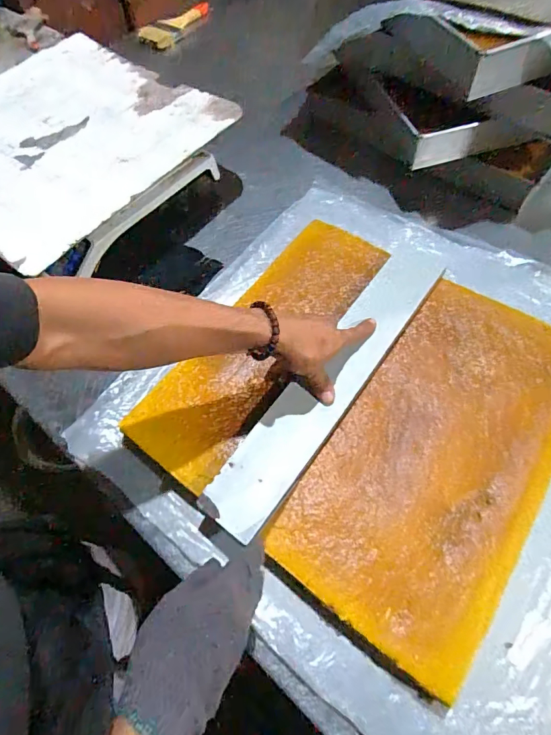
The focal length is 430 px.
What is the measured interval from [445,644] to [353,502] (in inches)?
5.57

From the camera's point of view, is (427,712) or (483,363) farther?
(483,363)

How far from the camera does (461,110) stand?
0.553 metres

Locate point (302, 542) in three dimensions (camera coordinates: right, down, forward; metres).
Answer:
(0.027, 0.178, 0.455)

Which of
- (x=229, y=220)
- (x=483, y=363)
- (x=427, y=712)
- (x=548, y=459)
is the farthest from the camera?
(x=229, y=220)

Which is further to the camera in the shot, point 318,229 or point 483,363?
point 318,229

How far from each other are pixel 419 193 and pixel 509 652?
23.84 inches

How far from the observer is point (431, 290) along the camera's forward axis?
58.1 centimetres

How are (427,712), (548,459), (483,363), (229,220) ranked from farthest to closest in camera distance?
(229,220) > (483,363) > (548,459) > (427,712)

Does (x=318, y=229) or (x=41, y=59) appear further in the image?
(x=41, y=59)

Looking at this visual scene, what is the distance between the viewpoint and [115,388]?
22.20 inches

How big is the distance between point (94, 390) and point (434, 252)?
1.709 feet

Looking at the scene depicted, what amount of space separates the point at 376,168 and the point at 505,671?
2.156 feet

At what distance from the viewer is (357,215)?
68.3 cm

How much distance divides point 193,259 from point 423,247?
350mm

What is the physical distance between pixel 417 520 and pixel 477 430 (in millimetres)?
126

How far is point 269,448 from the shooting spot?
1.588ft

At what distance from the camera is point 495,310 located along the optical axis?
0.581 meters

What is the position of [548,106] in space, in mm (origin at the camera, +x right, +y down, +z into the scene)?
(343, -330, 537)

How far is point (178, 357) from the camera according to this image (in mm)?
403

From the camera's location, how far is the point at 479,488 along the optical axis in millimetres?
473

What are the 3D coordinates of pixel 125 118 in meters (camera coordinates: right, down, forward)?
(-0.241, -0.399, 0.663)

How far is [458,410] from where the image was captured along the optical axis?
514 mm
